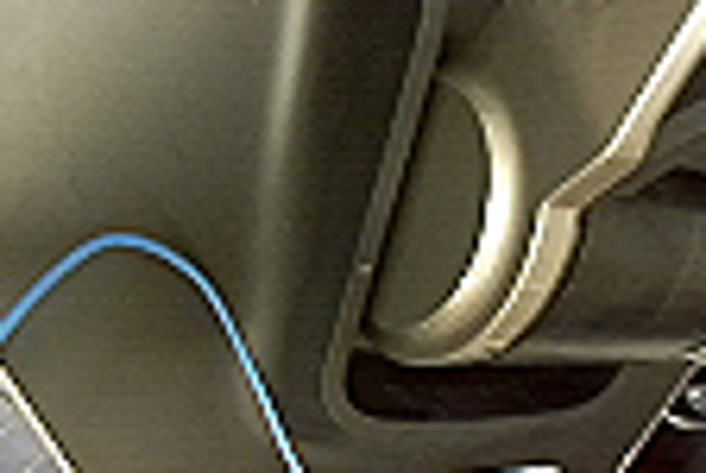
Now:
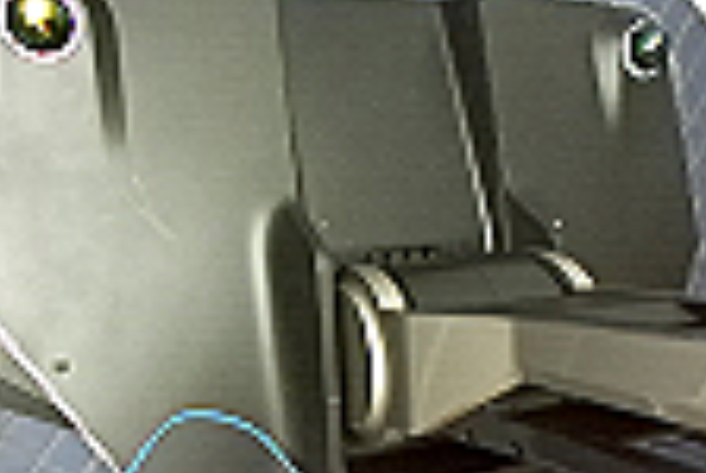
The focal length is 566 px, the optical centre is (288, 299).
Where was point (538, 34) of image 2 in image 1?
out of view
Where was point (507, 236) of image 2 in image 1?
hidden
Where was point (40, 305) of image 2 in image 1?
out of view
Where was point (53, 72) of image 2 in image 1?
out of view
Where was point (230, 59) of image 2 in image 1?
out of view
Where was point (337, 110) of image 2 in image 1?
out of view
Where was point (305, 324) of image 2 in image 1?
[357, 127]
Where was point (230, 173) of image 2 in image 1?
out of view
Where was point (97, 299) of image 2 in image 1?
out of view
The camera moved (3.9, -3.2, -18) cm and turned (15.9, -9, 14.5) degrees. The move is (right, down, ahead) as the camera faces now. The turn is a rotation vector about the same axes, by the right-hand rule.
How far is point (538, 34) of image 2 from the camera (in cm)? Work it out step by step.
Match in image 1: out of view, so can't triangulate
Depth ≈ 51.6 cm
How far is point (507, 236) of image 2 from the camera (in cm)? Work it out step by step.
Match in image 1: hidden, so can't triangulate
Depth ≈ 49.2 cm
